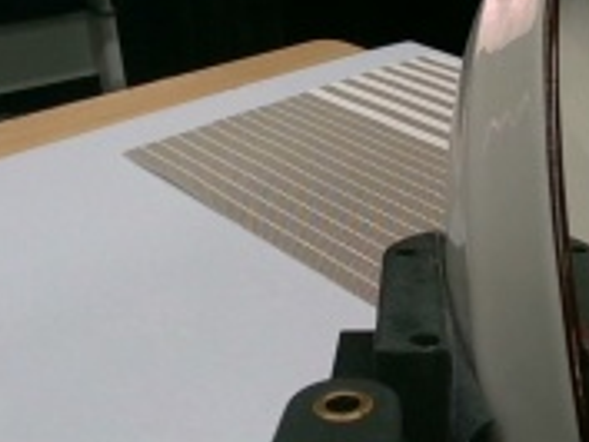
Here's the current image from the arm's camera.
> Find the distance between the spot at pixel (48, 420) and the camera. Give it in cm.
27.6 centimetres
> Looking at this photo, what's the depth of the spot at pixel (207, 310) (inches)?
12.9 inches
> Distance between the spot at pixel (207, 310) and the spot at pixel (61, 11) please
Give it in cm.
157.8 centimetres
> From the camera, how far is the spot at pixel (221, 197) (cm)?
41.2 centimetres
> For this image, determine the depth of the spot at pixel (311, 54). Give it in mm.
682 millimetres
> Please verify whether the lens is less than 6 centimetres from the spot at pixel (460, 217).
nope
